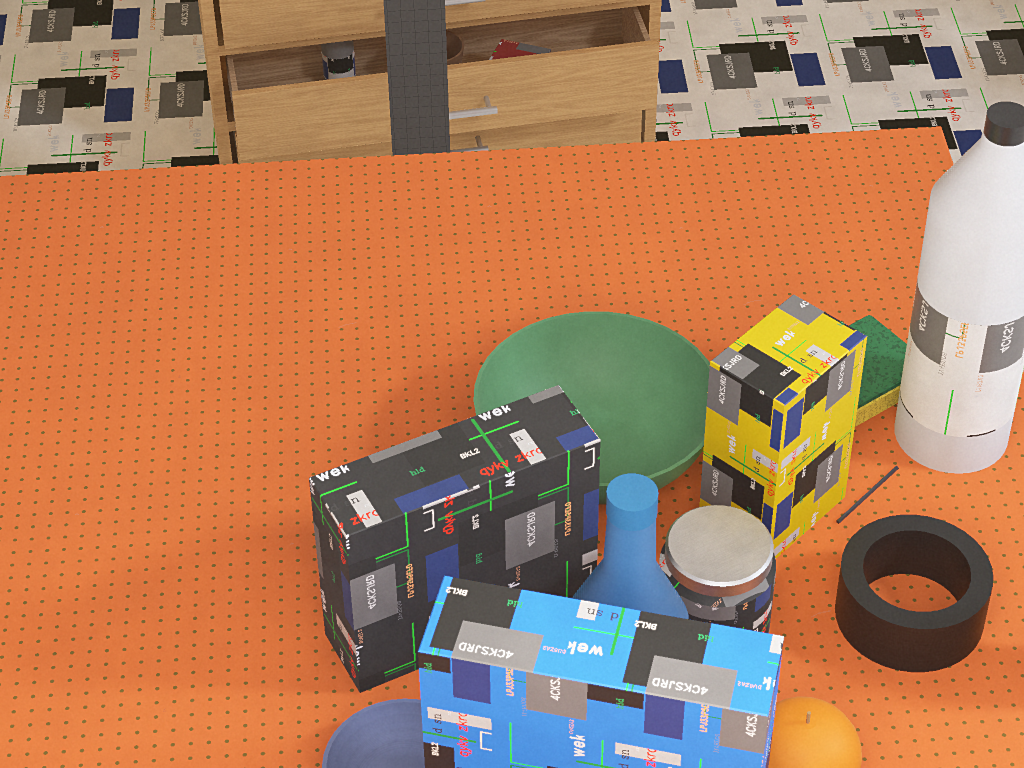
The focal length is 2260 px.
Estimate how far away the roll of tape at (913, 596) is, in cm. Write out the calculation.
Physical size ≈ 11.6 cm
Endpoints: (903, 670), (925, 516)
Apparent size = √((925 - 903)² + (670 - 516)²) = 156 px
Distance from the camera = focal length · physical size / apparent size = 2260 · 11.6 / 156 = 168.1 cm
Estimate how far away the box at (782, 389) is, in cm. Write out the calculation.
Physical size ≈ 16.6 cm
Endpoints: (764, 524), (796, 296)
Apparent size = √((796 - 764)² + (524 - 296)²) = 230 px
Distance from the camera = focal length · physical size / apparent size = 2260 · 16.6 / 230 = 163.1 cm
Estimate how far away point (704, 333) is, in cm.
185.0
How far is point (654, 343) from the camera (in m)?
1.768
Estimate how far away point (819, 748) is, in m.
1.470
